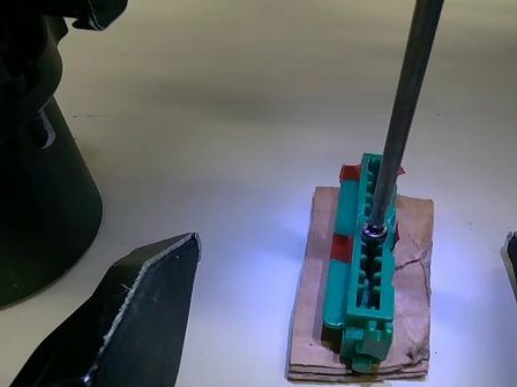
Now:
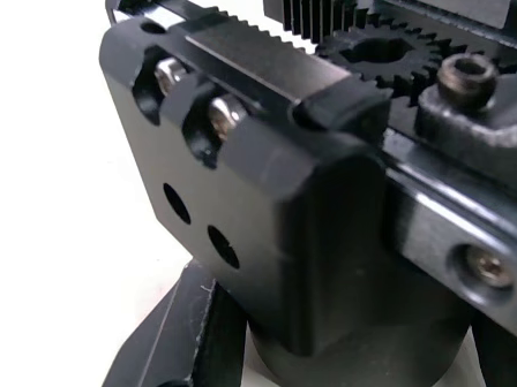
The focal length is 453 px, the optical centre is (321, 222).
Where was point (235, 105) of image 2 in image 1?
out of view
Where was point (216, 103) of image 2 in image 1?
out of view
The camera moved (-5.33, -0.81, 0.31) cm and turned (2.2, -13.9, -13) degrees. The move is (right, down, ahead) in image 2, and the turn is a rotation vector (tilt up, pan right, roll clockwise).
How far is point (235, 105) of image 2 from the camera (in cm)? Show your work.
In image 1: out of view, so can't triangulate
Depth: about 5.0 cm
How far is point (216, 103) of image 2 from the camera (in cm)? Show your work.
In image 1: out of view, so can't triangulate
Depth: about 5.1 cm
